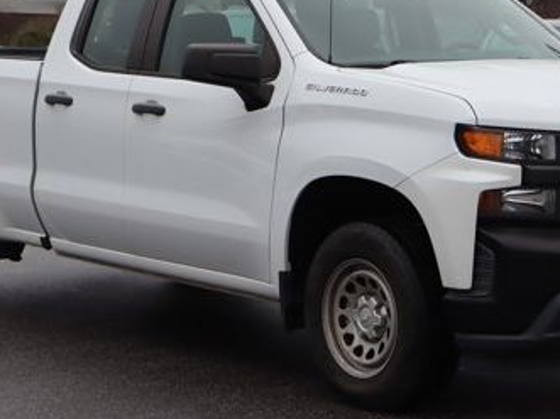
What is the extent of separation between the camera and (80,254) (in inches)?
324

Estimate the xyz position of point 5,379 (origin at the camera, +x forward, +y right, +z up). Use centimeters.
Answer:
(743, -129, -80)

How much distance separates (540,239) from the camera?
6.02 metres

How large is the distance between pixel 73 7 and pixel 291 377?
8.00ft

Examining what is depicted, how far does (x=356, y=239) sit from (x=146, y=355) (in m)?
1.85

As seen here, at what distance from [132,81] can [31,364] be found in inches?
58.3

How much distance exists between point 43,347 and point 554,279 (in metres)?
3.18

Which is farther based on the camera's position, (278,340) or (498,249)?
(278,340)

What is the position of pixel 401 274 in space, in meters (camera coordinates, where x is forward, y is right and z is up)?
(6.32, 0.49, -0.26)

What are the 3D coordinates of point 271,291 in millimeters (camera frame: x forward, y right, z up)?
(7018, -37, -368)

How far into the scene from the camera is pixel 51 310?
30.3 feet

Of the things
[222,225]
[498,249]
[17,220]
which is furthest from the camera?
[17,220]

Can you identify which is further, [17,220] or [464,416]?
[17,220]

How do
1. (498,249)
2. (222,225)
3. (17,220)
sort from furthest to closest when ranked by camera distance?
(17,220) → (222,225) → (498,249)

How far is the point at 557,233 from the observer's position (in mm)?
6057

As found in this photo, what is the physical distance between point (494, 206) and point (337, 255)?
2.79ft

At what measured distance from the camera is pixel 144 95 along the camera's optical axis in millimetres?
7649

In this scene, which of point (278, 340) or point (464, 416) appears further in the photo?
point (278, 340)

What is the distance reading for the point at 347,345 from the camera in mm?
6741

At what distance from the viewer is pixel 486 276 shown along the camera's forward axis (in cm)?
608

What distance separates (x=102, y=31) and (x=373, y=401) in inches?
107

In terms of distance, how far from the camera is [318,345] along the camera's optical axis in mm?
6821

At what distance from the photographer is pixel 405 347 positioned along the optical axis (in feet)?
20.8
